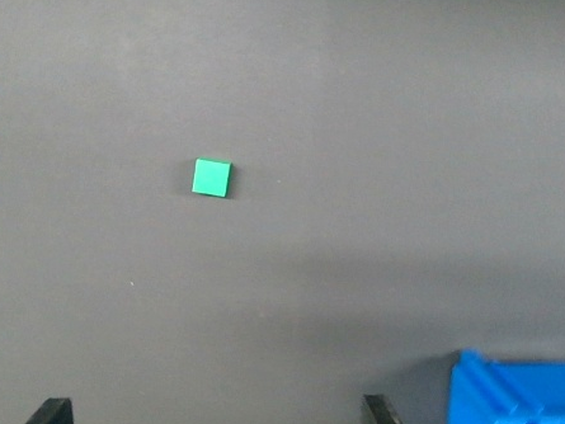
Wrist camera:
Input: At what distance from the camera does the spot at pixel (117,230) appear?
Output: roughly 56.1cm
Input: Give a pixel on a blue bin, and its distance along the optical axis in centimeters.
Output: (551,422), 46.0cm
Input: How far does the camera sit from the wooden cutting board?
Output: The camera can't see the wooden cutting board from here.
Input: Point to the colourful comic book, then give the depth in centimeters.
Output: I can't find the colourful comic book in this picture.
